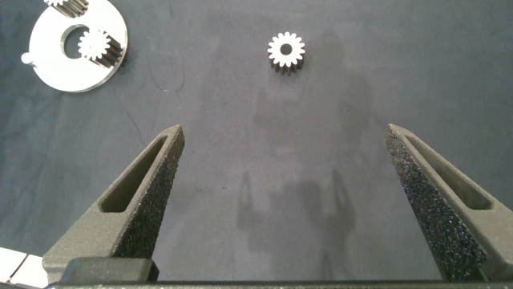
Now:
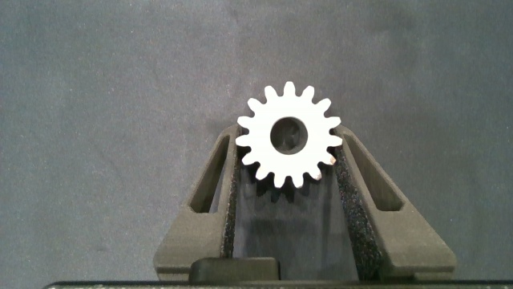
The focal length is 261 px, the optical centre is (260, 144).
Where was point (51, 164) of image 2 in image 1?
[209, 70]
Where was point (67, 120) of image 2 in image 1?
[218, 53]
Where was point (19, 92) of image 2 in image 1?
[201, 43]
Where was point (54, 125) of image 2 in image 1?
[212, 55]
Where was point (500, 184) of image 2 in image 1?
[393, 80]
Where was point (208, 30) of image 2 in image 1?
[275, 22]
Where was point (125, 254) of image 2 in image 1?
[234, 106]
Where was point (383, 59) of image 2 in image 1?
[343, 32]
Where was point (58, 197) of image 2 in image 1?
[210, 82]
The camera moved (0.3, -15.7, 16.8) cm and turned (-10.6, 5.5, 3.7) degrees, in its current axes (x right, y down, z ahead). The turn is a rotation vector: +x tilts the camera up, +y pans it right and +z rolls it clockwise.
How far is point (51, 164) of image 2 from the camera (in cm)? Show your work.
In image 1: (209, 70)
Lens distortion: small
Without the rotation = (209, 70) rotated by (10.6, -5.5, -3.7) degrees = (171, 16)
Disparity in y = 16 - 164 = -148 px
Pixels from centre = 16 - 144 = -128 px
Depth = (focal length * move down - pixels from centre * move ahead) / disparity = (261 * (-15.7) - (-128) * 16.8) / (-148) = (-4097.7 - (-2150.4)) / (-148) = -1947.3 / (-148) = 13.2 cm
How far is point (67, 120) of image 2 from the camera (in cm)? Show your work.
In image 1: (218, 53)
Lens distortion: small
Without the rotation = (218, 53) rotated by (10.6, -5.5, -3.7) degrees = (179, -4)
Disparity in y = -4 - 120 = -124 px
Pixels from centre = -4 - 144 = -148 px
Depth = (focal length * move down - pixels from centre * move ahead) / disparity = (261 * (-15.7) - (-148) * 16.8) / (-124) = (-4097.7 - (-2486.4)) / (-124) = -1611.3 / (-124) = 13.0 cm
